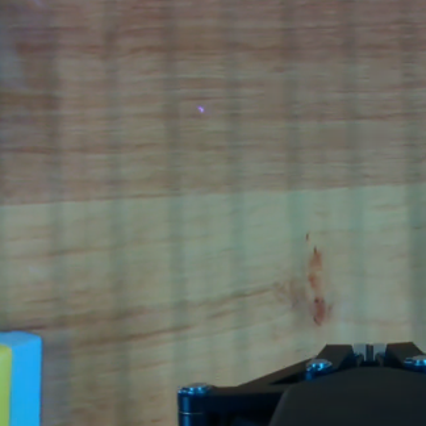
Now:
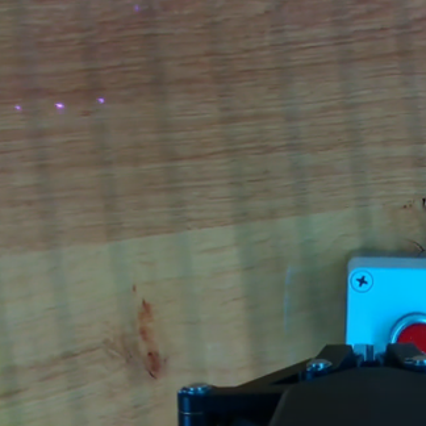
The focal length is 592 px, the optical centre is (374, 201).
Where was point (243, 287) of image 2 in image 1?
[410, 246]
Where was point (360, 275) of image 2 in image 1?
out of view
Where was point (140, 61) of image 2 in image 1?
[334, 23]
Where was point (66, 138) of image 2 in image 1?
[259, 90]
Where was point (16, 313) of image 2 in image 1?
[195, 251]
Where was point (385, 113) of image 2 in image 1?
out of view
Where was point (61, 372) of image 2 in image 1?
[230, 312]
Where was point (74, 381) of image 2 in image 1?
[241, 322]
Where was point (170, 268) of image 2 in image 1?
[342, 221]
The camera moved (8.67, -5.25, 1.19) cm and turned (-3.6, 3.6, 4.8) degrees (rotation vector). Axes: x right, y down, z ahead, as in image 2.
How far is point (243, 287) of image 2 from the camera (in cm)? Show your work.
In image 1: (410, 246)
Lens distortion: small
Corrected for the turn = (410, 246) rotated by (3.6, -3.6, -4.8) degrees = (375, 207)
Parallax in x = 375 - 243 = 132 px
Pixels from centre = 375 - 374 = 1 px
Depth = (focal length * move right - pixels from centre * move ahead) / parallax = (592 * 8.67 - 1 * 1.19) / 132 = (5132.64 - 1.19) / 132 = 5131.45 / 132 = 38.9 cm
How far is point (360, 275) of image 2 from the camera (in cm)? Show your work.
In image 1: out of view, so can't triangulate
Depth by eye ≈ 31.1 cm
